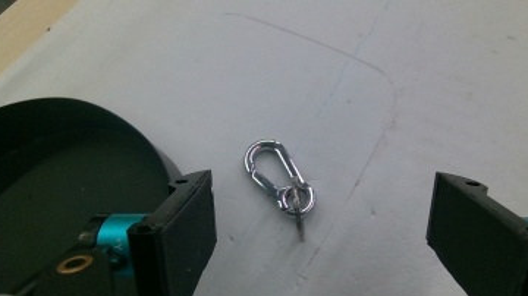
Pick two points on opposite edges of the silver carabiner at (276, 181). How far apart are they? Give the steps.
True size ≈ 2.0 cm
Edges: (264, 190), (295, 168)
Apparent size = √((295 − 264)² + (190 − 168)²) = 38 px
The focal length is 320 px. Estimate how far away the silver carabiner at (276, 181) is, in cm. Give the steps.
Depth = focal length × true size ÷ apparent size = 320 × 2.0 ÷ 38 = 16.8 cm
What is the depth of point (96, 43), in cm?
21.6
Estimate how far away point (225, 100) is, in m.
0.19
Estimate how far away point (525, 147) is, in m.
0.16
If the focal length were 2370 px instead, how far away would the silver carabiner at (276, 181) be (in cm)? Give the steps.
Depth = focal length × true size ÷ apparent size = 2370 × 2.0 ÷ 38 = 124.7 cm
